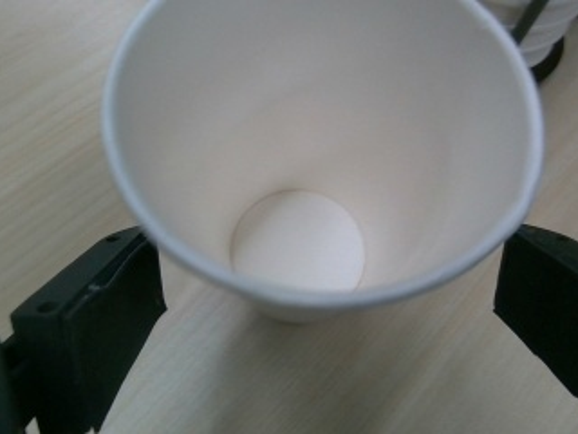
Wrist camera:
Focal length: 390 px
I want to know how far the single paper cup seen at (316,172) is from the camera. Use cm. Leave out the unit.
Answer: 17
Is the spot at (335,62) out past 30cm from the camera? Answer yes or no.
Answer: no
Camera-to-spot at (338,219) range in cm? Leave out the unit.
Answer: 19
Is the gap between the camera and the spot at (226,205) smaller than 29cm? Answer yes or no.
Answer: yes
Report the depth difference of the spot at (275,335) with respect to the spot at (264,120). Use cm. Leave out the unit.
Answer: 2
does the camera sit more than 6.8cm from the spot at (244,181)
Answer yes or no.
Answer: yes
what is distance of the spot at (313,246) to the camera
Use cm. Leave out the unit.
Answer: 18
